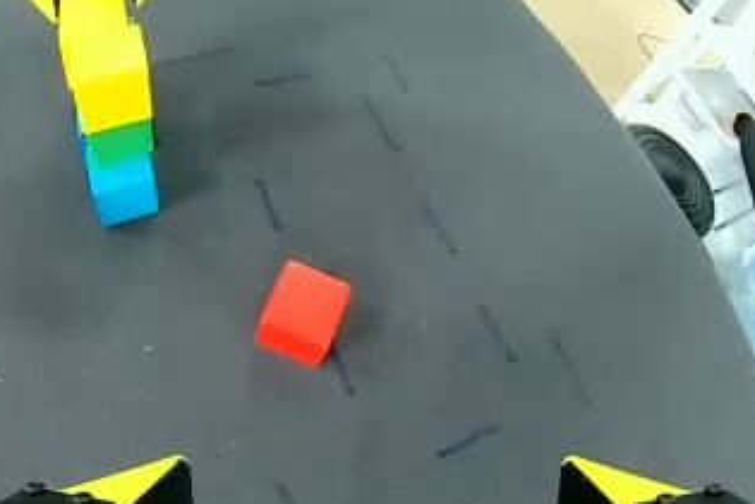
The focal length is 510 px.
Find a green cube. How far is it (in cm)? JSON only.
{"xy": [125, 142], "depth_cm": 18.7}
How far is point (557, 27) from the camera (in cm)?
173.4
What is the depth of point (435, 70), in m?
0.332
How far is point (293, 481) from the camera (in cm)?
20.1
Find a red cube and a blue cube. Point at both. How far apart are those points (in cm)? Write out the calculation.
Red cube: at (300, 318), depth ≈ 20.2 cm
Blue cube: at (125, 195), depth ≈ 20.8 cm
Difference in the image plane ≈ 10.2 cm
Depth difference = 20.8 - 20.2 = 0.6 cm
Straight-line distance = √(difference in the image plane² + depth difference²) = √(10.2² + 0.6²) = 10.2 cm
